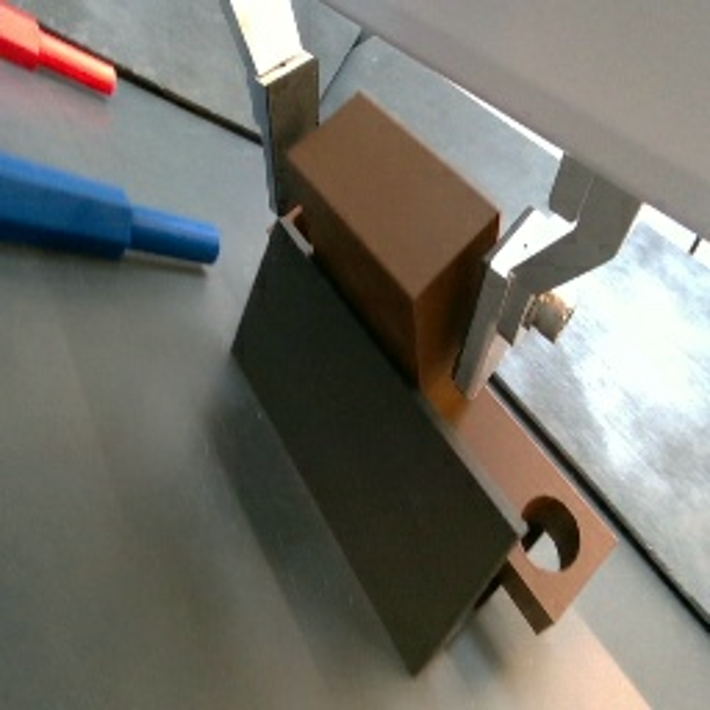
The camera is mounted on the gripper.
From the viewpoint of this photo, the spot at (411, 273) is 11 cm away.
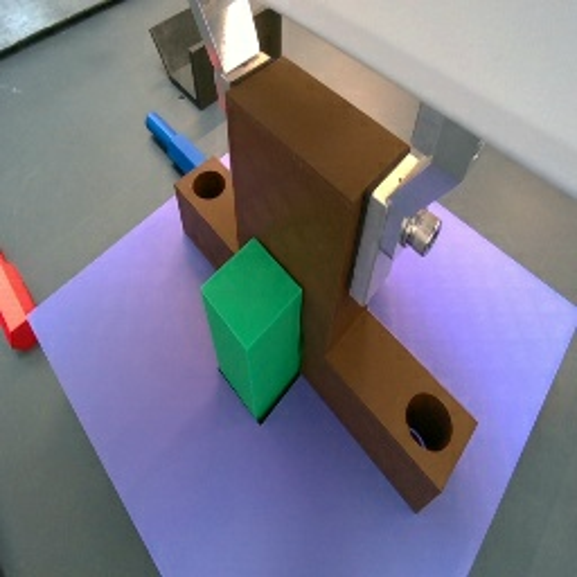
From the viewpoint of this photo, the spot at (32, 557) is 20 cm away.
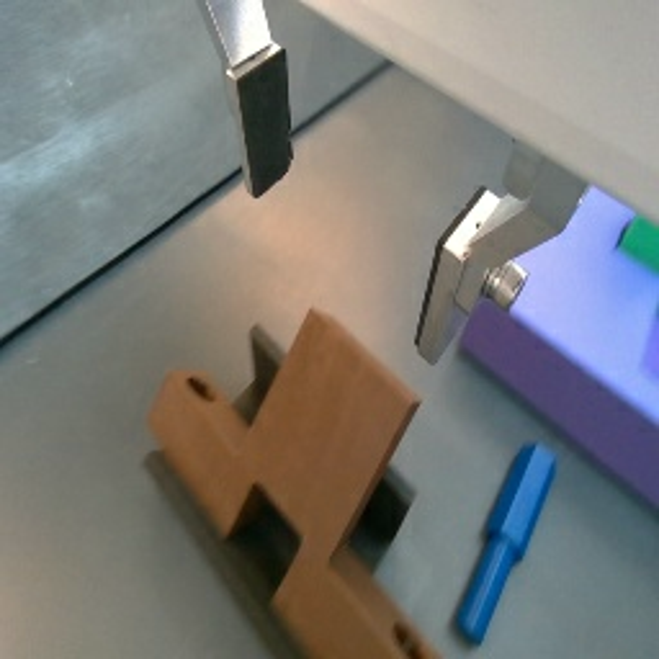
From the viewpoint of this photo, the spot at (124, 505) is 24 cm away.
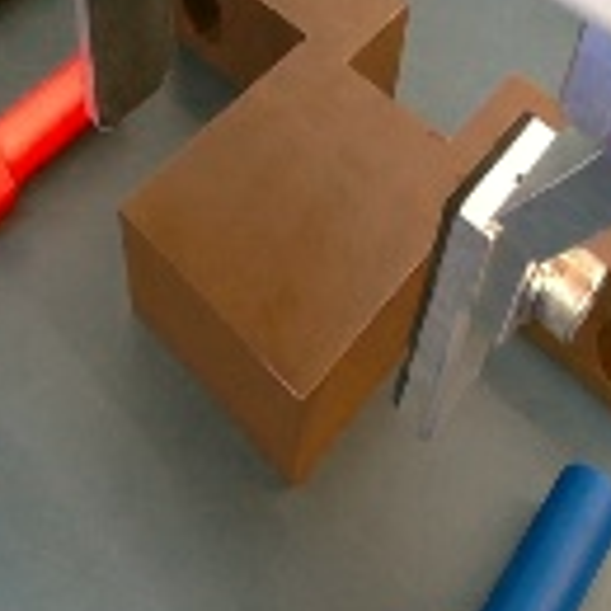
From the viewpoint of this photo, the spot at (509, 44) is 27 cm away.
